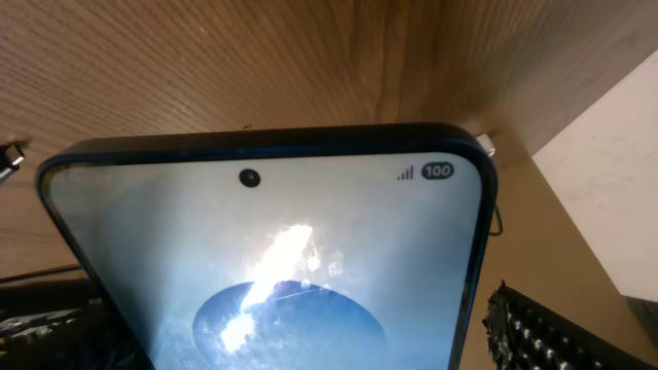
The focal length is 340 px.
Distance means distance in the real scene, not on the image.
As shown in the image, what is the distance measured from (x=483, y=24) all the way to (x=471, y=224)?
0.197 metres

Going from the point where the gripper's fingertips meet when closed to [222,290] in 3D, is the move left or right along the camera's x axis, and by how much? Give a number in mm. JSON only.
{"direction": "left", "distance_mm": 23}

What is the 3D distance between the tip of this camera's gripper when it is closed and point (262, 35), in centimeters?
12.1

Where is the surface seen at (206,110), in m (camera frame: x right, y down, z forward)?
(-0.070, -0.042, 0.187)

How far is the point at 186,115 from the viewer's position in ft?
0.606

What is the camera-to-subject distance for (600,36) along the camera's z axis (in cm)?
30.2

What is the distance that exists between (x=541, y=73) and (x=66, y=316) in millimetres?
570

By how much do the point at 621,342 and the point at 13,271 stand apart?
3.355ft

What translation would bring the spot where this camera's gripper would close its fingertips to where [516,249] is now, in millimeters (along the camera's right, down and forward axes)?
(450, 121, 710)

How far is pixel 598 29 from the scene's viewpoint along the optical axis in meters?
0.286

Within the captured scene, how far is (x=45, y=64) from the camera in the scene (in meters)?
0.125

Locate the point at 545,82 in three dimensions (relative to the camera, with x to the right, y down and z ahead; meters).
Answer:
(0.233, -0.112, 0.361)

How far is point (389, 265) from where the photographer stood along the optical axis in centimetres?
7.0

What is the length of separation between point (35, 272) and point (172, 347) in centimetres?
33.1

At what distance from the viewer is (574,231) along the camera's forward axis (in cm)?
78.0

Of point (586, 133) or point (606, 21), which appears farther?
point (586, 133)

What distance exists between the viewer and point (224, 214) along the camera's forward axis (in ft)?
0.211

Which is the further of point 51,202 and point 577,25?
point 577,25

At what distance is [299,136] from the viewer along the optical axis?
0.061 m

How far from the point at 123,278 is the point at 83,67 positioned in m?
0.105

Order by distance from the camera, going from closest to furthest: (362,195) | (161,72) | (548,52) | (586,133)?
1. (362,195)
2. (161,72)
3. (548,52)
4. (586,133)

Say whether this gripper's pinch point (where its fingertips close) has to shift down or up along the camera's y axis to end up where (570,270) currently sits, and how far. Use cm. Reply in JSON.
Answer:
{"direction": "down", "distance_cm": 16.3}

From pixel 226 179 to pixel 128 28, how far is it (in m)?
0.104

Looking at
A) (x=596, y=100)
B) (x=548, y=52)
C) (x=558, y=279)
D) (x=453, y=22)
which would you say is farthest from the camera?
(x=558, y=279)

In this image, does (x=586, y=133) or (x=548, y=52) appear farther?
(x=586, y=133)

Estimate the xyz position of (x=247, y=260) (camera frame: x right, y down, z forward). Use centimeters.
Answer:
(-1.8, 1.6, 7.0)

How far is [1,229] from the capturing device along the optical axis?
0.717 feet
